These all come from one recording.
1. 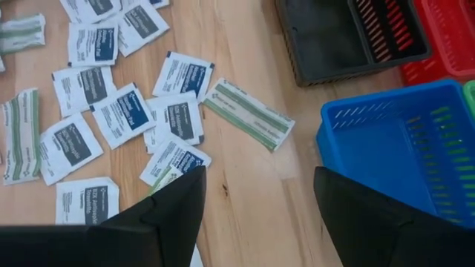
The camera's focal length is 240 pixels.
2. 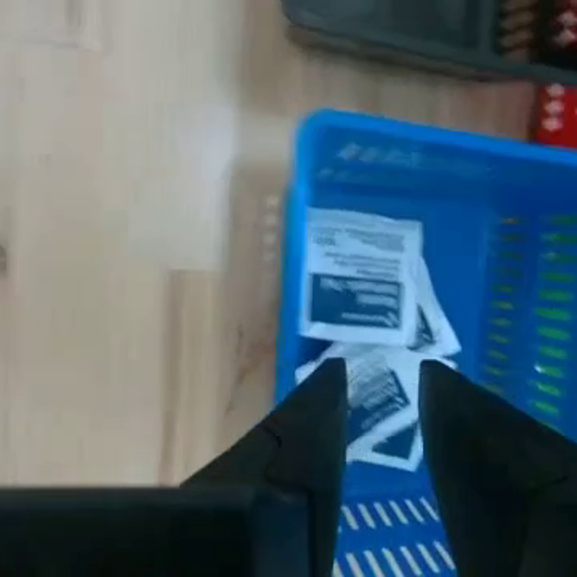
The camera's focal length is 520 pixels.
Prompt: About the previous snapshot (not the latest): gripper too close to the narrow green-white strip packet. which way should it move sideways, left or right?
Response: right

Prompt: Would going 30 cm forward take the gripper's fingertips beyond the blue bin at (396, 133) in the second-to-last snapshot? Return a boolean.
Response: true

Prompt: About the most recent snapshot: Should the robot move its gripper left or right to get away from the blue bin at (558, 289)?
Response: left

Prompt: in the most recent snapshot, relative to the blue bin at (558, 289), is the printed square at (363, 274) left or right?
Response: left

